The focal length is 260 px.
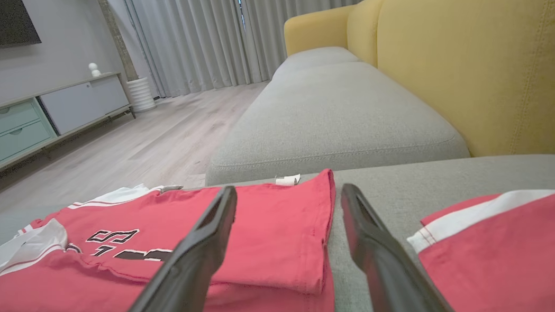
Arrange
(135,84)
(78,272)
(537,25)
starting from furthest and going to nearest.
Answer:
(135,84) → (537,25) → (78,272)

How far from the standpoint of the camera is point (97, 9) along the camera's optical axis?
2.93 metres

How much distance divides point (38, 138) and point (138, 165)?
93.1 cm

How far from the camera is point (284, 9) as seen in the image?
3.26 metres

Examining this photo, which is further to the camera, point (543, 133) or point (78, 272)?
point (543, 133)

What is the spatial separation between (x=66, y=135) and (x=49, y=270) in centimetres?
236.2

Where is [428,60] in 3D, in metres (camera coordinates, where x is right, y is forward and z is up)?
(0.411, 0.707, 0.262)

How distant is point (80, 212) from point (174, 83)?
3.79 metres

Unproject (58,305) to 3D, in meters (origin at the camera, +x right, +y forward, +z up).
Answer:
(-0.174, 0.198, -0.119)

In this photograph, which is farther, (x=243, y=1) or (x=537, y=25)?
(x=243, y=1)

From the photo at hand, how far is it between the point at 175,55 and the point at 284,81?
3.05 m

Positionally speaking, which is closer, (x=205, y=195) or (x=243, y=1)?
(x=205, y=195)

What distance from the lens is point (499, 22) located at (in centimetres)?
41.8

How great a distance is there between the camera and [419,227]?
0.744 feet

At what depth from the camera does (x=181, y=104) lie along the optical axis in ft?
10.42

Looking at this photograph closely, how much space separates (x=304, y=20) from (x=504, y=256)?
2733mm

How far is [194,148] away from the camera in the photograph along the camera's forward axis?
5.484ft

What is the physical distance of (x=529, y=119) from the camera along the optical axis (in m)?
0.40

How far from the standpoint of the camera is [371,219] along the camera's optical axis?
0.287ft

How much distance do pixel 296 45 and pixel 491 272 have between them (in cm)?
274.5

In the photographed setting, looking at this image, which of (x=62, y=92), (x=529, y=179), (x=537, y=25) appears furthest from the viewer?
(x=62, y=92)

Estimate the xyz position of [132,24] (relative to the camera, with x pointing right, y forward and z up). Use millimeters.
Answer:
(-1883, 3497, 1709)

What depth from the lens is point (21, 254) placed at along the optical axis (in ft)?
0.86
